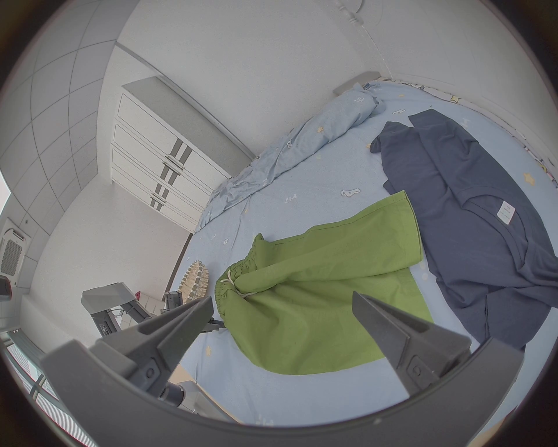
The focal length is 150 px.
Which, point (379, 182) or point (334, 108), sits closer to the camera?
point (379, 182)

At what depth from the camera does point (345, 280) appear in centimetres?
24.2

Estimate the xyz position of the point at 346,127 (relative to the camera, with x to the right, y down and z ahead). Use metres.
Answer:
(0.282, -0.394, 0.520)

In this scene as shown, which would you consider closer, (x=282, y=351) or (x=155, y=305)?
(x=282, y=351)

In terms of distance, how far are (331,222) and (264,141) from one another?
1591mm

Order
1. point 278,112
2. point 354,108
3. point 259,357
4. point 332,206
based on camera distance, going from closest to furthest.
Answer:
point 259,357 < point 332,206 < point 354,108 < point 278,112

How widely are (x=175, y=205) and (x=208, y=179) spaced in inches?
31.36

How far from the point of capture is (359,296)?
0.267 feet

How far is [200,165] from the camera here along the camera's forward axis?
134.7cm

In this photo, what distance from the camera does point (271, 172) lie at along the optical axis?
2.421 ft

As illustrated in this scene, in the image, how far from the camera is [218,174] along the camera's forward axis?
1436 millimetres

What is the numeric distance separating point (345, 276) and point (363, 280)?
0.105 feet

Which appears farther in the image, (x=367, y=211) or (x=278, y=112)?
(x=278, y=112)

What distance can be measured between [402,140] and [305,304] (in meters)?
0.46

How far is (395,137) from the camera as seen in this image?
0.30 m

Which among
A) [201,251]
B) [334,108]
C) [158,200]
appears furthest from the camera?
[158,200]

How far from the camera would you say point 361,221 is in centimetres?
27.7

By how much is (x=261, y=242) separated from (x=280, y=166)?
0.43 metres

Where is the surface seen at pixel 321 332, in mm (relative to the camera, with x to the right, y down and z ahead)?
(76, 190, 223)

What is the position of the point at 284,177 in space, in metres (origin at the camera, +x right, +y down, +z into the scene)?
(0.029, -0.215, 0.681)

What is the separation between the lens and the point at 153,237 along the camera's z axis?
2491mm

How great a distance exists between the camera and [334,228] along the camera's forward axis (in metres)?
0.34

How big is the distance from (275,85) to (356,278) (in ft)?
5.51
